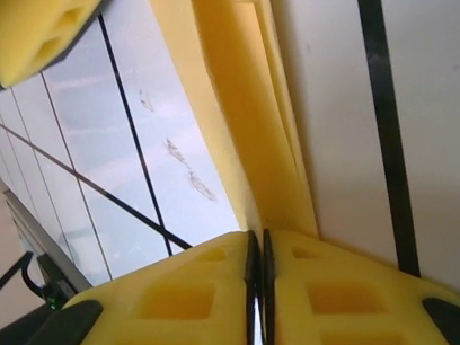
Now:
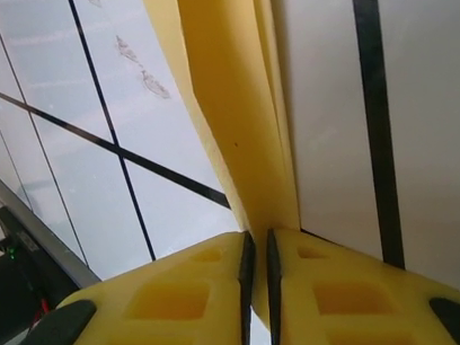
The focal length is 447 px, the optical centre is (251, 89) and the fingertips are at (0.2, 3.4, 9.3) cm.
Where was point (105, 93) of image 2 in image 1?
[151, 174]
